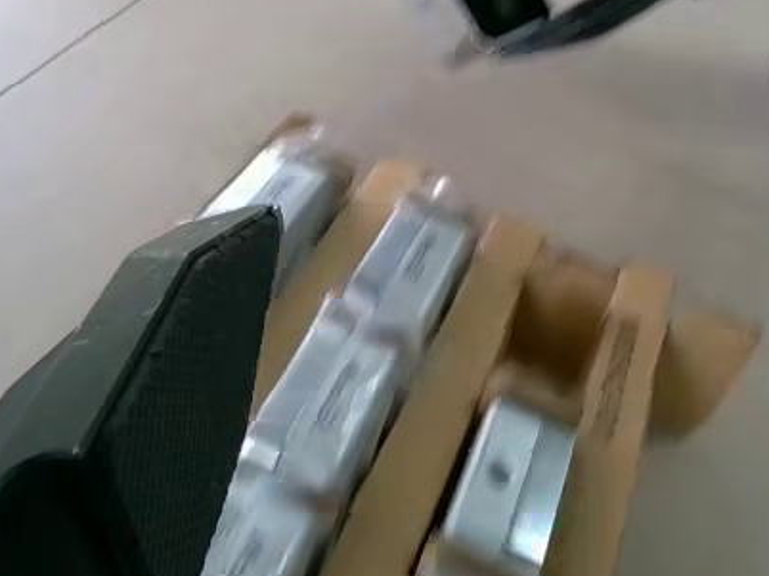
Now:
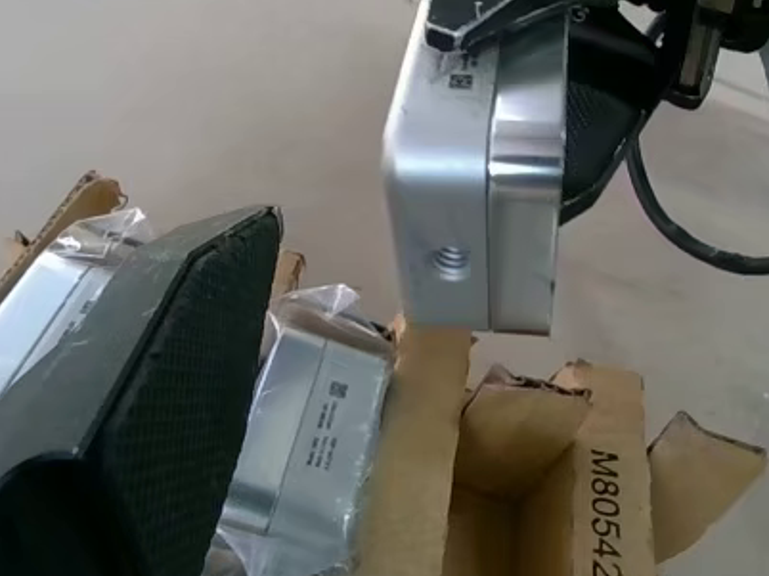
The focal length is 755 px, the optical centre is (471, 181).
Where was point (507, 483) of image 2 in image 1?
[564, 342]
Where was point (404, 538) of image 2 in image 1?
[467, 342]
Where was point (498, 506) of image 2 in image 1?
[559, 362]
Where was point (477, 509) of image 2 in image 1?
[542, 362]
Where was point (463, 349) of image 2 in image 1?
[533, 239]
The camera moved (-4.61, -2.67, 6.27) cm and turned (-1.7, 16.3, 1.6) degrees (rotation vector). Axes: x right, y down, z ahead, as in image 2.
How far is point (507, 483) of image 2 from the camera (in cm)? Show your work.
Same point in image 1: (564, 342)
Lens distortion: small
Without the rotation = (564, 342) rotated by (1.7, -16.3, -1.6) degrees = (352, 320)
Parallax in y = 320 - 483 = -163 px
Pixels from centre = 320 - 181 = 139 px
Depth = (focal length * move down - pixels from centre * move ahead) / parallax = (755 * (-2.67) - 139 * 6.27) / (-163) = (-2015.85 - 871.53) / (-163) = -2887.38 / (-163) = 17.7 cm
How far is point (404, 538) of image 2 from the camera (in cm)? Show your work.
Same point in image 1: (467, 342)
Lens distortion: small
Without the rotation = (467, 342) rotated by (1.7, -16.3, -1.6) degrees = (251, 328)
Parallax in y = 328 - 538 = -210 px
Pixels from centre = 328 - 181 = 147 px
Depth = (focal length * move down - pixels from centre * move ahead) / parallax = (755 * (-2.67) - 147 * 6.27) / (-210) = (-2015.85 - 921.69) / (-210) = -2937.54 / (-210) = 14.0 cm
